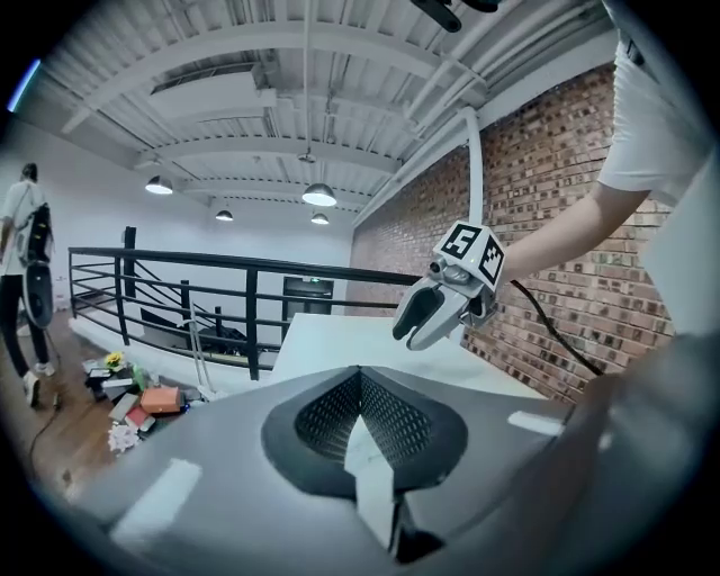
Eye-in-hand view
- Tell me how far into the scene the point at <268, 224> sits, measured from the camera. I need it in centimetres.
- Close to 497.6 centimetres.
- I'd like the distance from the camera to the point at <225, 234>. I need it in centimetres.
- Its depth is about 465.0 centimetres.
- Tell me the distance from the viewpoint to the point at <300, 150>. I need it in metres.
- The depth is 2.262 metres.
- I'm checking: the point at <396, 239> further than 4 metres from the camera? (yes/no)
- No
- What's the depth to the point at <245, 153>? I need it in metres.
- 2.084 metres from the camera.
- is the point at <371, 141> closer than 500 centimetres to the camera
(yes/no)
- Yes
